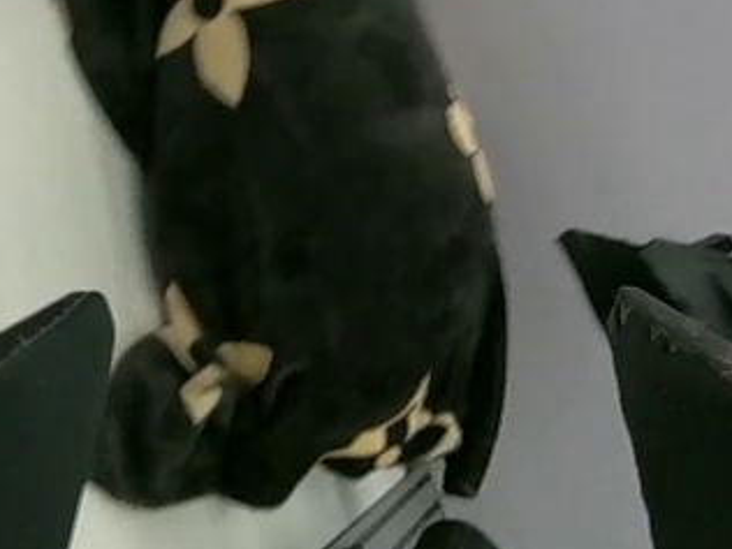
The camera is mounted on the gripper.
Comparing the surface at 520,399 and the surface at 302,147, the smaller distance from the camera belongs to the surface at 302,147.
In camera coordinates, the surface at 244,413 has a depth of 23.2 inches.
The surface at 501,5 has a depth from the camera of 35.6 inches.
The distance between the lens and the surface at 466,476 is 30.6 inches.
